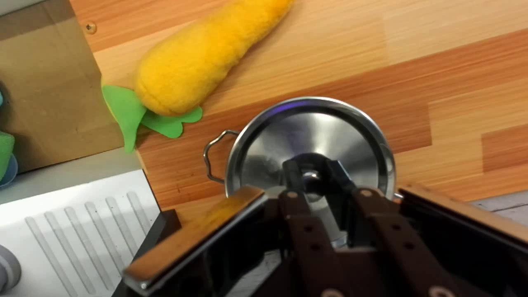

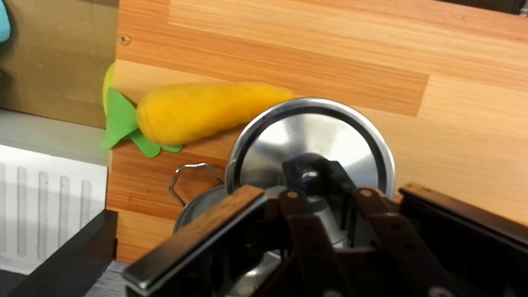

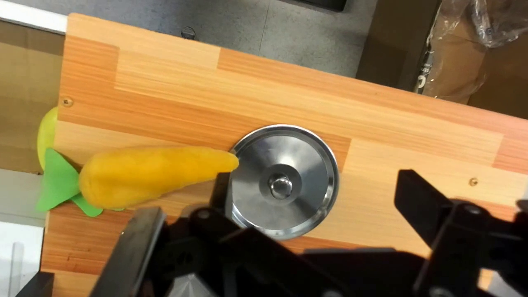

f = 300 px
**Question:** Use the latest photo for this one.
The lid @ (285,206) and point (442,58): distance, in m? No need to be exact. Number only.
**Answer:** 0.79

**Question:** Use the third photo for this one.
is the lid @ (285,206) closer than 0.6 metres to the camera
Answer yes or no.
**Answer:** Yes

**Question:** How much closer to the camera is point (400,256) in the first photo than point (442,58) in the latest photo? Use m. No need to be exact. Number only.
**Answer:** 0.74

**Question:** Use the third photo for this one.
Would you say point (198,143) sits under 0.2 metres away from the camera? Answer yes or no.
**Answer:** No

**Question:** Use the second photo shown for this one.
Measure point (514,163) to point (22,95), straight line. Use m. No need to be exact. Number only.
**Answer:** 0.48

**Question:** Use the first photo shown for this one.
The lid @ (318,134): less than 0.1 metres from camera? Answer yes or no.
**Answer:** No

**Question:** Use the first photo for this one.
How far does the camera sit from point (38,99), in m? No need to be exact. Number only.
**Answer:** 0.31

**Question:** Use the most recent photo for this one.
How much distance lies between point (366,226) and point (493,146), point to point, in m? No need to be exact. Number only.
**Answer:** 0.13

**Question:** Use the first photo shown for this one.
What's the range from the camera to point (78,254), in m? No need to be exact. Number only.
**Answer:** 0.25

